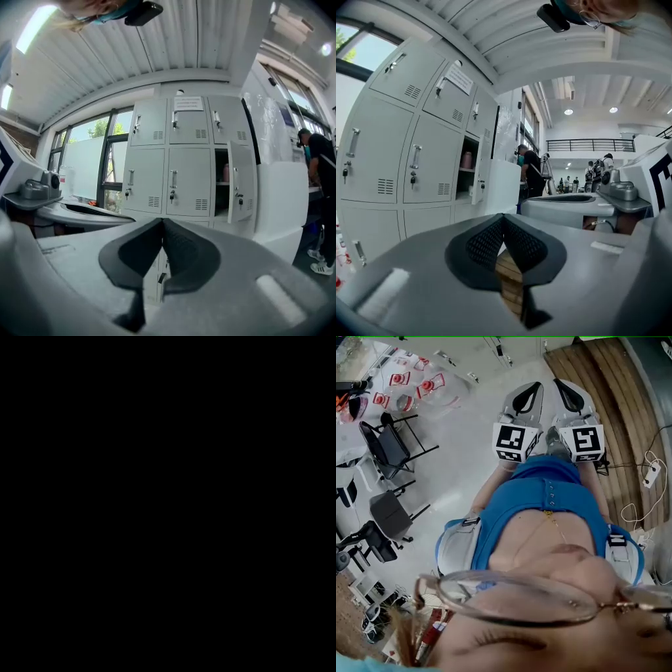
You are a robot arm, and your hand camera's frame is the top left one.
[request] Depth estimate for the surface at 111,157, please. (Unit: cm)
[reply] 162.3 cm
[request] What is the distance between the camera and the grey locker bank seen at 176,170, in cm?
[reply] 62.5 cm
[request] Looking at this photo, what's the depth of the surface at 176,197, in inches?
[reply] 23.5 in
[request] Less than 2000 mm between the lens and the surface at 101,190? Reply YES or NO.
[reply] YES
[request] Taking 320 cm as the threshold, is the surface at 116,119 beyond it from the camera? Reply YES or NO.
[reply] NO
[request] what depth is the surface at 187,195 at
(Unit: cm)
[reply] 58.9 cm
